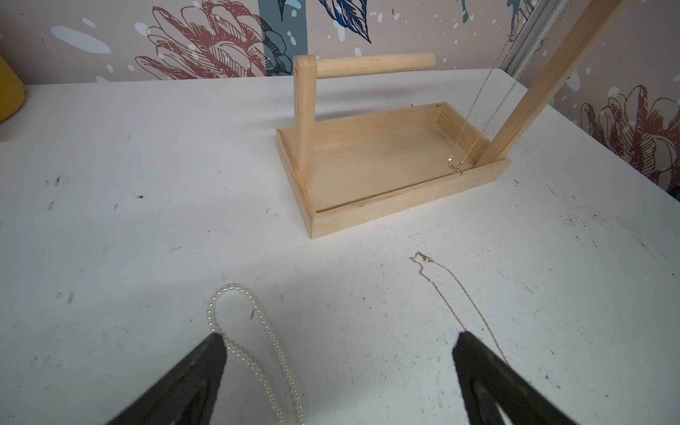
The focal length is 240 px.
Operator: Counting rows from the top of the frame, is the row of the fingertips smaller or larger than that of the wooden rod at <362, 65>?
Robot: Larger
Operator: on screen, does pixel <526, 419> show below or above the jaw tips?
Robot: Below
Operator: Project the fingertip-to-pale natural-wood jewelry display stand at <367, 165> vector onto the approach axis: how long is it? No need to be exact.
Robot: 28 cm
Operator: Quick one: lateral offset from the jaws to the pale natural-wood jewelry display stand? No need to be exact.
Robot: Right: 4 cm
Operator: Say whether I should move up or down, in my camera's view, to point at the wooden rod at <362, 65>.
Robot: Up
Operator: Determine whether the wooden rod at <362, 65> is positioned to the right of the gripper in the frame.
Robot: Yes
